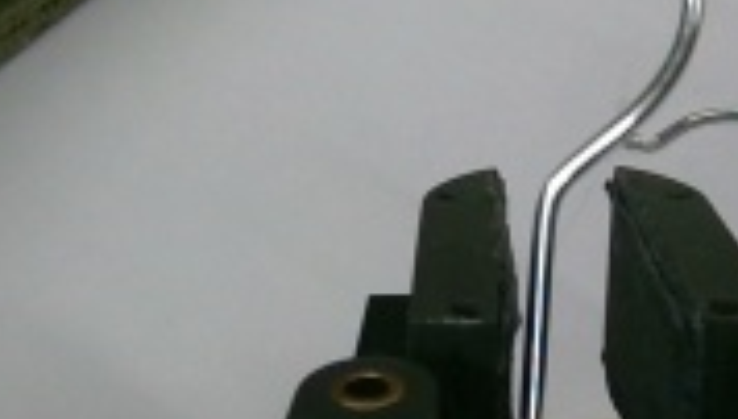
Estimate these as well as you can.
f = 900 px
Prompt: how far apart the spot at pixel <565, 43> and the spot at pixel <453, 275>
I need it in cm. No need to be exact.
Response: 17 centimeters

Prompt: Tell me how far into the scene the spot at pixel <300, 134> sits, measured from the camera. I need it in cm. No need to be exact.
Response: 25 centimeters

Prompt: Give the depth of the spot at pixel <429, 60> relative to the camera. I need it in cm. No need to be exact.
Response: 25 centimeters

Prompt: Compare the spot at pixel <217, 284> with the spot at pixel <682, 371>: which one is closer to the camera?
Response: The spot at pixel <682, 371>

